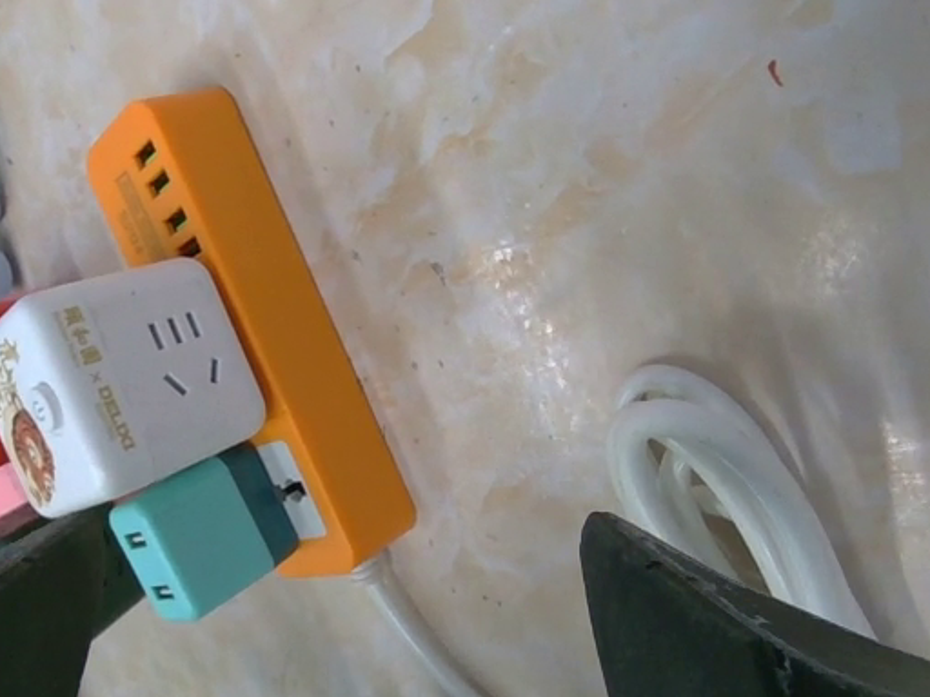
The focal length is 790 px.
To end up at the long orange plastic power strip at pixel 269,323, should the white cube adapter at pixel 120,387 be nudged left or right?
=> right
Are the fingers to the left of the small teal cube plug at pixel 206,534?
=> No.
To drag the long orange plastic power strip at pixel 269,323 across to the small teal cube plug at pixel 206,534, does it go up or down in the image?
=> down
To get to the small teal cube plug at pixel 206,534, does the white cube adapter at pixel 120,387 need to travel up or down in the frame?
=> down
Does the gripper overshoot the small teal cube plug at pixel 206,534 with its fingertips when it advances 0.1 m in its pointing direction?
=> Yes.
